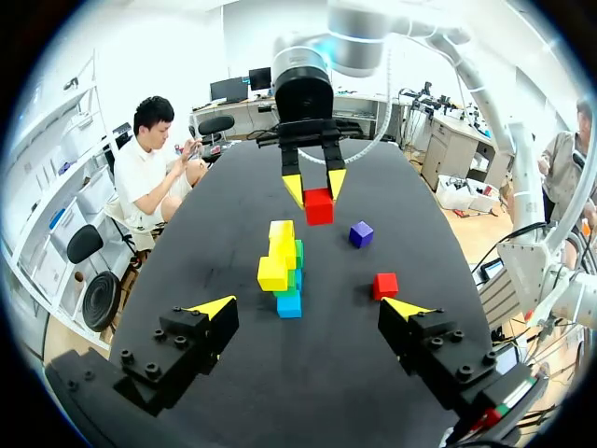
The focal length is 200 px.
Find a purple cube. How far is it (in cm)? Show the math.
Position in the image: (361, 234)
Edges: (351, 226), (369, 243)
Size in the image = sqrt((369 - 351)^2 + (243 - 226)^2) = 25 px
Real size: about 4.5 cm
Depth = focal length * real size / size in the image = 200 * 4.5 / 25 = 36.0 cm
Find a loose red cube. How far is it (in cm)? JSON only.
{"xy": [384, 285], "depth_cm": 26.0}
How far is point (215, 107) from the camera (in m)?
2.033
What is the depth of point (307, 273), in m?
0.314
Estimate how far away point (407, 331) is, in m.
0.068
